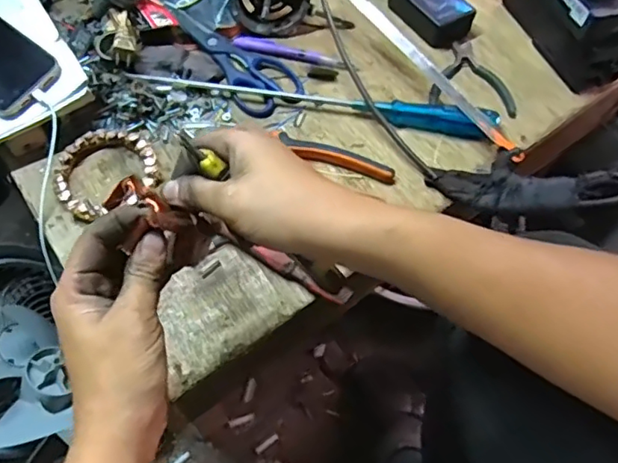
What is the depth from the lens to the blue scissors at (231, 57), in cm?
64.9
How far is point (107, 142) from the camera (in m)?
0.56
